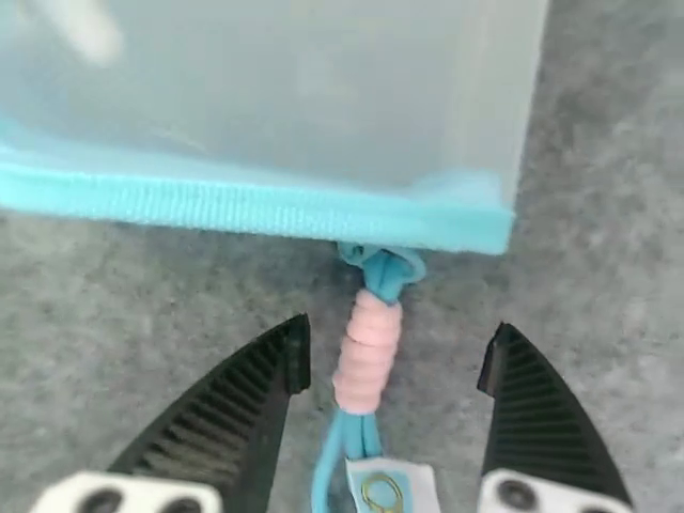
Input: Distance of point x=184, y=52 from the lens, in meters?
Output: It's 0.120 meters away.
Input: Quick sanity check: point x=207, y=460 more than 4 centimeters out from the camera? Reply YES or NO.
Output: YES.
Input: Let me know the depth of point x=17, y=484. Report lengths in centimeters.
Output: Estimated at 13.9 centimeters.
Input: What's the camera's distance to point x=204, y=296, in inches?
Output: 5.3 inches or so.
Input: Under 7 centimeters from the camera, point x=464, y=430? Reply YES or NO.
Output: NO.
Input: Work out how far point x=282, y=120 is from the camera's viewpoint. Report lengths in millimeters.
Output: 127 millimeters from the camera.
